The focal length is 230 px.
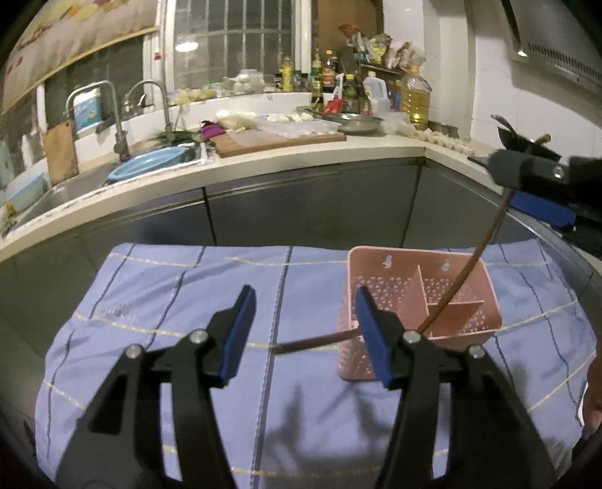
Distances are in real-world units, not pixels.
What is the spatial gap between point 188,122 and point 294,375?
3.191 ft

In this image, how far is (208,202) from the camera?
514mm

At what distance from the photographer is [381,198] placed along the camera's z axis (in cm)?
75.9

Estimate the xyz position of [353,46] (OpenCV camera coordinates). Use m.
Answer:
(0.226, -0.897, 0.793)

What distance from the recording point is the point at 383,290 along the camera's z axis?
0.246 metres

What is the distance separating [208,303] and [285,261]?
14.1 centimetres

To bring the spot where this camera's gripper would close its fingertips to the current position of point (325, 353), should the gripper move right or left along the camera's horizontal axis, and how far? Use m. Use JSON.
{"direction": "right", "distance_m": 0.024}

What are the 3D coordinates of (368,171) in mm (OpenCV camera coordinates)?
(196, -205, 676)

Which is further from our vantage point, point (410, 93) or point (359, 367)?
point (410, 93)

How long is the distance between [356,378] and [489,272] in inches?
13.64

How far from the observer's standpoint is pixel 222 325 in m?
0.084

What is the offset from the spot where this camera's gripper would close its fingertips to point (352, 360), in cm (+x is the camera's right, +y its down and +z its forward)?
(4.3, 7.4, 5.4)

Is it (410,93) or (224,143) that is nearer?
(224,143)

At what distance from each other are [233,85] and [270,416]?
42.59 inches

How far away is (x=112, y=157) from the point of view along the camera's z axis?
25.32 inches

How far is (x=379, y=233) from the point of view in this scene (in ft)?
2.798

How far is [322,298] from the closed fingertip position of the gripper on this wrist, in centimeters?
19.3

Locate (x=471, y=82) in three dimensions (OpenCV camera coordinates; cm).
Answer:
(84.3, -78.8, 74.5)

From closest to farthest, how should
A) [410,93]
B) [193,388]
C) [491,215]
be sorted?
1. [193,388]
2. [491,215]
3. [410,93]

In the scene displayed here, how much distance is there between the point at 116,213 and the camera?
0.412m

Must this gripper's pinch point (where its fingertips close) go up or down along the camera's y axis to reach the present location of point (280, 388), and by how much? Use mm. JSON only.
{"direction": "down", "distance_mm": 126}

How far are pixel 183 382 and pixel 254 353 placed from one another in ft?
0.691

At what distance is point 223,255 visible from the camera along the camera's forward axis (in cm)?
37.8

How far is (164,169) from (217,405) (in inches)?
19.98

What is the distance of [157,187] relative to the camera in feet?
1.413

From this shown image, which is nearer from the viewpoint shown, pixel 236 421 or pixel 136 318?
pixel 236 421

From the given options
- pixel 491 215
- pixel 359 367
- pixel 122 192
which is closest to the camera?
pixel 359 367
